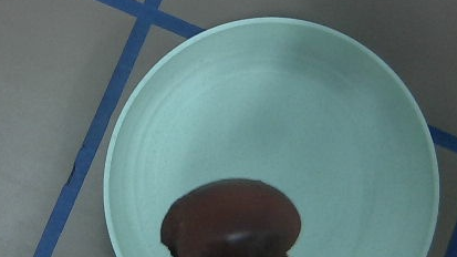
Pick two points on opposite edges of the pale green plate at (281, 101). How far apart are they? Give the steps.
Real size ≈ 19.6 cm
Edges: (111, 142), (437, 193)
Size in the image = √((437 - 111)² + (193 - 142)²) = 330 px
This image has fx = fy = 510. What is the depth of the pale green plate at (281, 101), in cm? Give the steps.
Distance from the camera = focal length · real size / size in the image = 510 · 19.6 / 330 = 30.3 cm
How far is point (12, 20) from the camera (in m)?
0.319
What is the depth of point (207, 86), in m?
0.320
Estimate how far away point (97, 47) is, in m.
0.322
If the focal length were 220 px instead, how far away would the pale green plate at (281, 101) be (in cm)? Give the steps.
Distance from the camera = focal length · real size / size in the image = 220 · 19.6 / 330 = 13.1 cm
